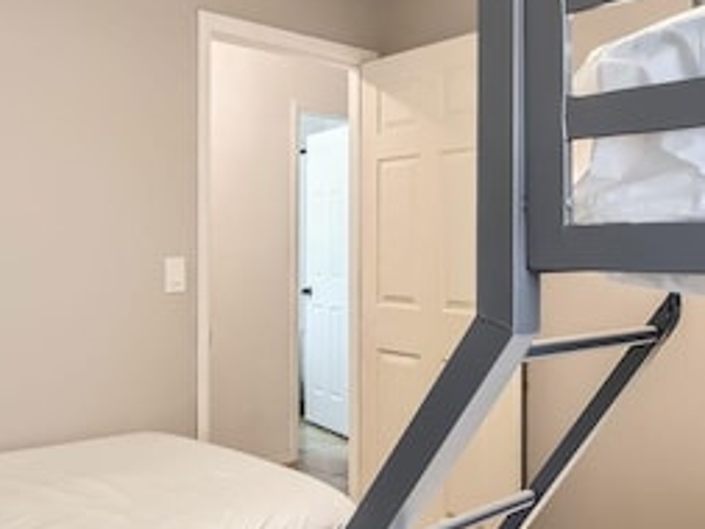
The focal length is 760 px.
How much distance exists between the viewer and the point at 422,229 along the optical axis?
3085mm

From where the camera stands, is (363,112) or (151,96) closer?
(151,96)

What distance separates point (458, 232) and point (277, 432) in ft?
6.70

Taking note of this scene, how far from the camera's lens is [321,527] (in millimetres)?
1926

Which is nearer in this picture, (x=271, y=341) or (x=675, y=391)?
(x=675, y=391)

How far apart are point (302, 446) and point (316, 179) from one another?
71.7 inches

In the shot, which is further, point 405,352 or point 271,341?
point 271,341

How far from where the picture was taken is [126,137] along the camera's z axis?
256 cm

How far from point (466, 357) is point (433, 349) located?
87.1 inches

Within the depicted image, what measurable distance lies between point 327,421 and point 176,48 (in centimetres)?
335

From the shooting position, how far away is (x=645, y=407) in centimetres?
263

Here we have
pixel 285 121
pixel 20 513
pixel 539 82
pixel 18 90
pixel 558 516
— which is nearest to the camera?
pixel 539 82

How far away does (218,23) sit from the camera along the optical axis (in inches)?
110

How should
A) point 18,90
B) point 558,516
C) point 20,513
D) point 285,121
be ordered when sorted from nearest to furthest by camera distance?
point 20,513, point 18,90, point 558,516, point 285,121

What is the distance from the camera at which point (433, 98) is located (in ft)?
9.90

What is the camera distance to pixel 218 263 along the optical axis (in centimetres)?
420

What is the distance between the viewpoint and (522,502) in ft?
4.66

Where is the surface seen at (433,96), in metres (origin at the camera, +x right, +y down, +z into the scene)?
(0.31, -0.68, 3.02)

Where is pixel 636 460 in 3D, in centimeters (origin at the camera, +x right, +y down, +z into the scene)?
(95, 65, 267)

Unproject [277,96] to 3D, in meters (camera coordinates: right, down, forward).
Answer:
(-0.45, -0.99, 4.33)

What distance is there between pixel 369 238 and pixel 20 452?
165 centimetres

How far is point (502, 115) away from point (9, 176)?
6.25 feet

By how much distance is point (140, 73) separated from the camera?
102 inches
